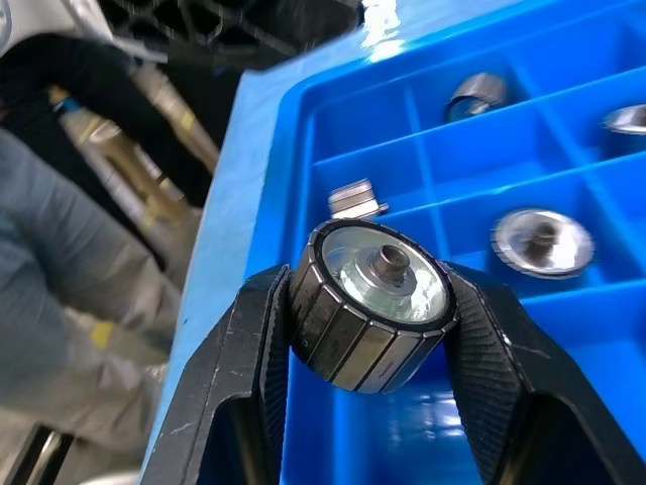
Prompt: Okay, the spot at pixel (610, 87) versus the spot at pixel (58, 218): which one's closer to the camera?
Response: The spot at pixel (610, 87)

Prompt: Give me the depth of the spot at pixel (293, 182).
Response: ~179mm

Prompt: Compute the depth of the spot at pixel (638, 266) in camera coordinates.
Response: ~125mm

